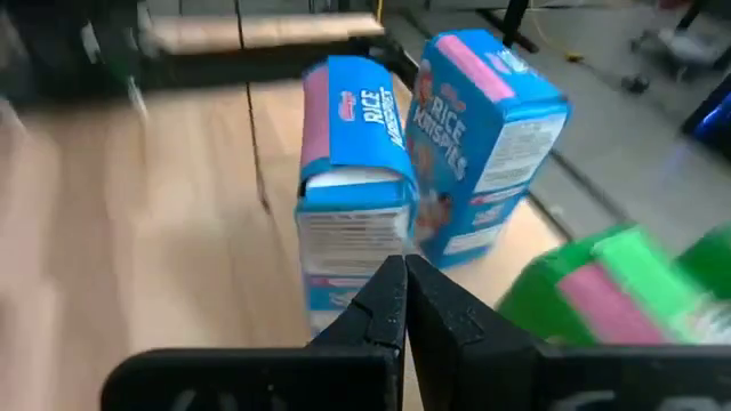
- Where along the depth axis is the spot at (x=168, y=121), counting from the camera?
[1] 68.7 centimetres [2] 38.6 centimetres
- [2] 38.6 centimetres
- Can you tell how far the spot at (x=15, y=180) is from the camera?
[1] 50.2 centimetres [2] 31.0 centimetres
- [2] 31.0 centimetres
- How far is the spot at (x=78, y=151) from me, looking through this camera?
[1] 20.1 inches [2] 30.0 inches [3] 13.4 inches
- [3] 13.4 inches
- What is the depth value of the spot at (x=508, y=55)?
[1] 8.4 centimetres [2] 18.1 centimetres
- [2] 18.1 centimetres
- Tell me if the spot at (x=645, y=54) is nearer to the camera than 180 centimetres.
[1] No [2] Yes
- [1] No
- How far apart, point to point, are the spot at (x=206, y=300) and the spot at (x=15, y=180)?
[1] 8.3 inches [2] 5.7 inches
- [1] 8.3 inches
